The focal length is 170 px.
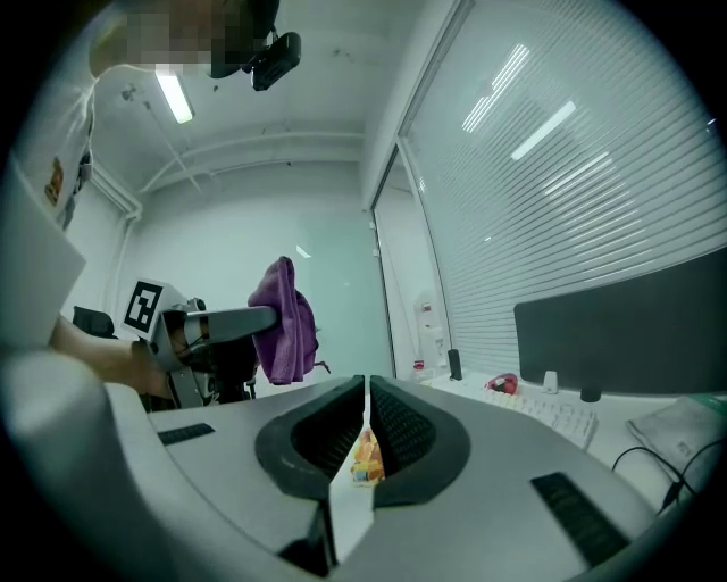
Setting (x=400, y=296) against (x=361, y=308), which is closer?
(x=361, y=308)

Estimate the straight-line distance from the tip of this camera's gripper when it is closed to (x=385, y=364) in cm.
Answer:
169.6

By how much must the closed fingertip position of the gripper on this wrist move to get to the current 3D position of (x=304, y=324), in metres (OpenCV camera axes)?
(-0.072, -0.010, 0.104)

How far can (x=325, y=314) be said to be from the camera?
167.3cm

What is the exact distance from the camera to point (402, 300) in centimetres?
207.6

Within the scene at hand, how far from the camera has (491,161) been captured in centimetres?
45.7

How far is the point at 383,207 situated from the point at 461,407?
7.937 ft

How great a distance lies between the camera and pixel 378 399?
91 mm

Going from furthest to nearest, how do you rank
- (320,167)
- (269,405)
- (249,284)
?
1. (320,167)
2. (249,284)
3. (269,405)

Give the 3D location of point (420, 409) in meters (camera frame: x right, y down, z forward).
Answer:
(0.023, 0.051, 0.063)

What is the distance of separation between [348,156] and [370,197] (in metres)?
0.99

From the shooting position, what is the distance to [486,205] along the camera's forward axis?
526 mm

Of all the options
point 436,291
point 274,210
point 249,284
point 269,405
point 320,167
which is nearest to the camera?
point 269,405

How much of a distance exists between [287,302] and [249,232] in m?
2.11

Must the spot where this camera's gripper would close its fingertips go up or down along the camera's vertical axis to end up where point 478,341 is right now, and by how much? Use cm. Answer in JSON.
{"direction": "down", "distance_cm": 15.8}

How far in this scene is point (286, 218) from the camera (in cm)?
182.2

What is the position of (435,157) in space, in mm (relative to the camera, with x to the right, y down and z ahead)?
(370, -715, 747)

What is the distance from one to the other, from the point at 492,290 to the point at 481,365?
316mm

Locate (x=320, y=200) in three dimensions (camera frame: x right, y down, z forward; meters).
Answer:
(-0.566, -1.117, 1.948)

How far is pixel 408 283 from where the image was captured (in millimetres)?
2106

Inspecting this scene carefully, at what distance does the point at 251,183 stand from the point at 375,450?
2.86 meters

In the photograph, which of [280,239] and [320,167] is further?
[320,167]

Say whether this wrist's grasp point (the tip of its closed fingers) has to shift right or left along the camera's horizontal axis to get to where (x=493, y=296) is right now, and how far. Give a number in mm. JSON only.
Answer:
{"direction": "right", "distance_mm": 475}

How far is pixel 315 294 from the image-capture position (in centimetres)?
169.6

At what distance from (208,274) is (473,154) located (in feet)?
8.10

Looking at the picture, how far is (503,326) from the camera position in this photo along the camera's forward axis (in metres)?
0.51

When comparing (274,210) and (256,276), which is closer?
(256,276)
